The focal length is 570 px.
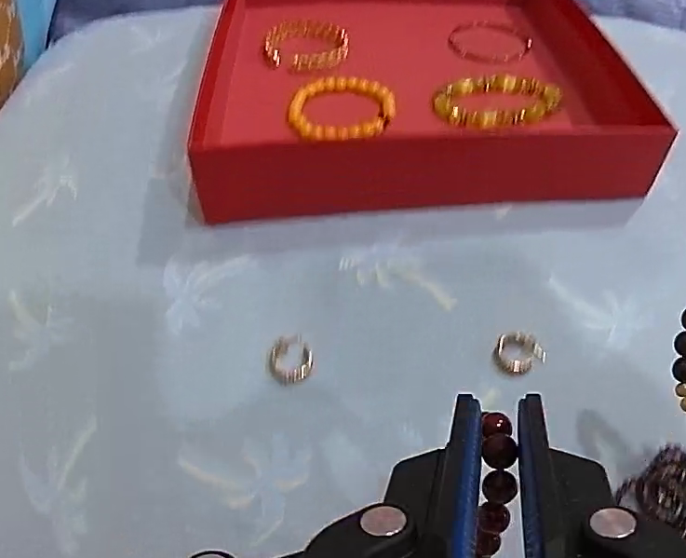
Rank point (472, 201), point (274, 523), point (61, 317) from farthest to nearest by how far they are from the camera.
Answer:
point (472, 201)
point (61, 317)
point (274, 523)

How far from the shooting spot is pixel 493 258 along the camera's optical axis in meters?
0.26

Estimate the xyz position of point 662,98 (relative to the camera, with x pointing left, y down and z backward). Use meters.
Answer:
(-0.223, -0.132, -0.349)

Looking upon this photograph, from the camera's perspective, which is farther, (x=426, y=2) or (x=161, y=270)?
(x=426, y=2)

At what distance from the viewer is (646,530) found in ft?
0.22

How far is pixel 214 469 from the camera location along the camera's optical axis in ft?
0.67

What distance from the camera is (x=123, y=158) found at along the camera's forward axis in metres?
0.31

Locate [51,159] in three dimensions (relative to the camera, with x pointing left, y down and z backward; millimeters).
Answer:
(182, -68, -313)

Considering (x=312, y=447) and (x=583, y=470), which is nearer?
(x=583, y=470)

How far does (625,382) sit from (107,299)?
0.769 feet

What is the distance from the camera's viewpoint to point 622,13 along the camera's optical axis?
452 mm

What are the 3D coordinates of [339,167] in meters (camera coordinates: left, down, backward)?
(0.003, -0.049, -0.252)

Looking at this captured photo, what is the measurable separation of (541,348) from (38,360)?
224mm

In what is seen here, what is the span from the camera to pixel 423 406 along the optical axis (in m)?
0.22

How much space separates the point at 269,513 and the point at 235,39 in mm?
300

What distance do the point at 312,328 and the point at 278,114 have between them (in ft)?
0.49

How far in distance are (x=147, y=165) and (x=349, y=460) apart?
0.20 meters

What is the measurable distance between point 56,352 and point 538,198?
0.25m

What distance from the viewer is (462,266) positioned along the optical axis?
0.849 ft

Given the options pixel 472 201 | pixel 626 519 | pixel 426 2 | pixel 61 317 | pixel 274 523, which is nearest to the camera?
pixel 626 519

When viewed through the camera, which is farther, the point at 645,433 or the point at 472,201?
the point at 472,201

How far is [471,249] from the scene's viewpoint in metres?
0.27

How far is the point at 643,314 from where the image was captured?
0.784ft
